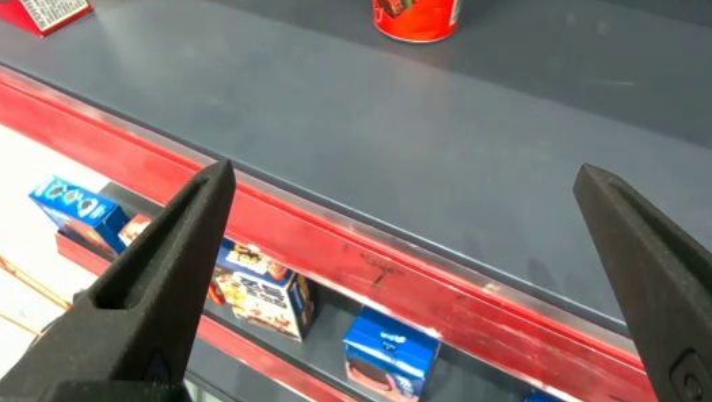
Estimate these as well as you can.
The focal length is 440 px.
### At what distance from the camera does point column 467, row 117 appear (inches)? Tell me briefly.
Looks like 10.8 inches.

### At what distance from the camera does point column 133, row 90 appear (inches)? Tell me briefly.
Looks like 11.9 inches.

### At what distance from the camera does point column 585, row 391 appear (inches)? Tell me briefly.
Looks like 8.2 inches.

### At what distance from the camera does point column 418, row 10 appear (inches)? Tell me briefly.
Looks like 11.9 inches.

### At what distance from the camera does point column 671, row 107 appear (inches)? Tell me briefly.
Looks like 10.8 inches.

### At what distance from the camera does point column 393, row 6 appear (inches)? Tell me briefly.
Looks like 12.1 inches.

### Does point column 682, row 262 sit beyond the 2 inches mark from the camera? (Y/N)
Y

